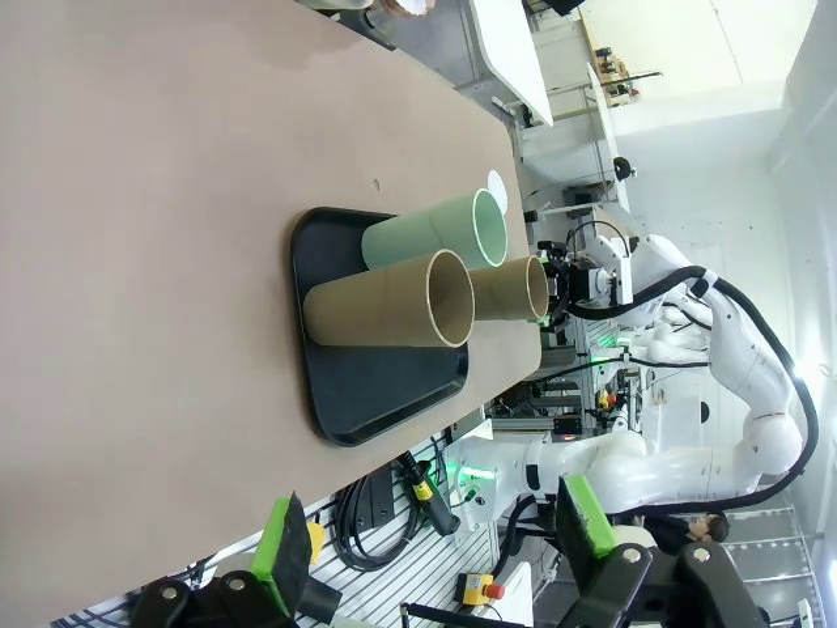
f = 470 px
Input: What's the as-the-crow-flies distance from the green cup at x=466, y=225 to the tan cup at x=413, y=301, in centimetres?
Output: 13.2 cm
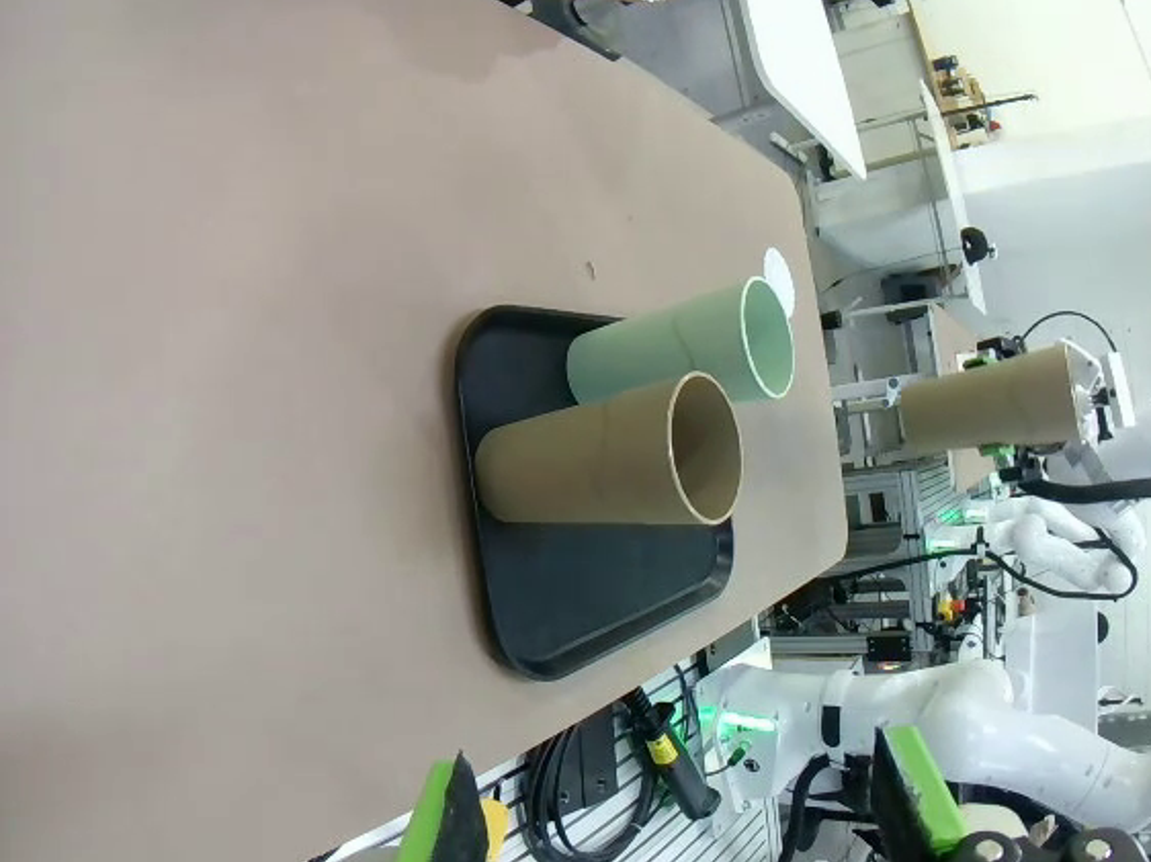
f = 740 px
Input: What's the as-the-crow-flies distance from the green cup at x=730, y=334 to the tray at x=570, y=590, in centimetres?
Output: 22.2 cm
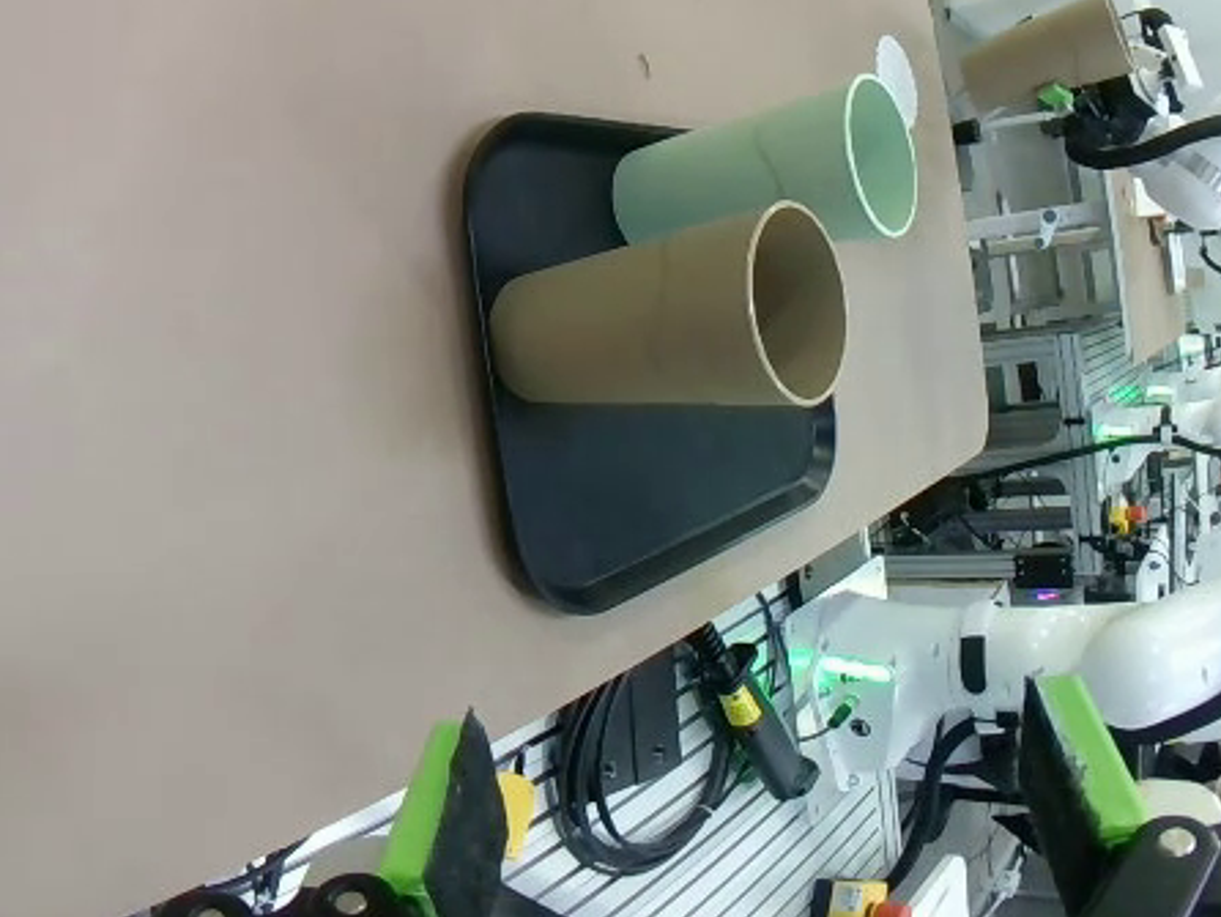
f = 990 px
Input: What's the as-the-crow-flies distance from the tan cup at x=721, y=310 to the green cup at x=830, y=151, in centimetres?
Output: 13.2 cm
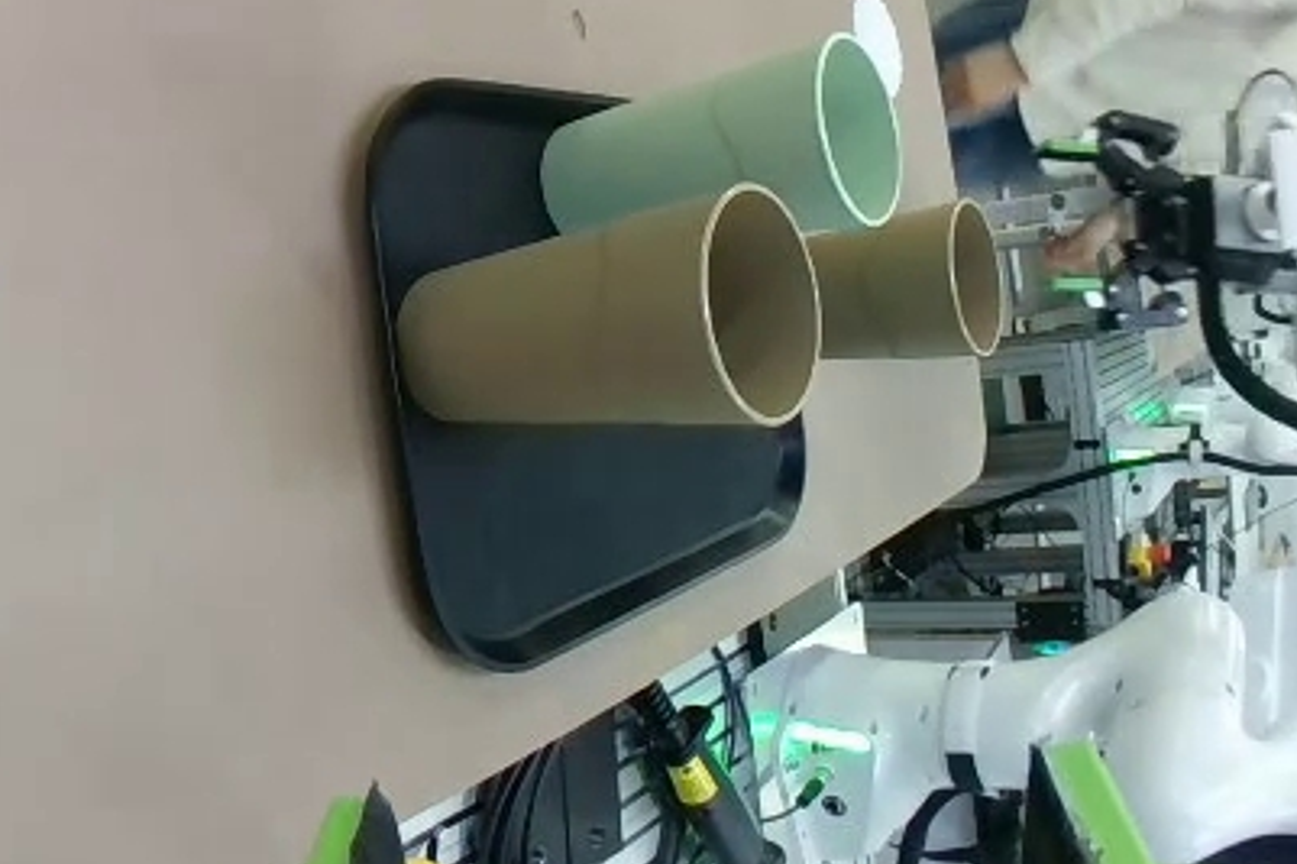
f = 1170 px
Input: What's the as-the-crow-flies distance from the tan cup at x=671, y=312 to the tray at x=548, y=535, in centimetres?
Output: 19.9 cm
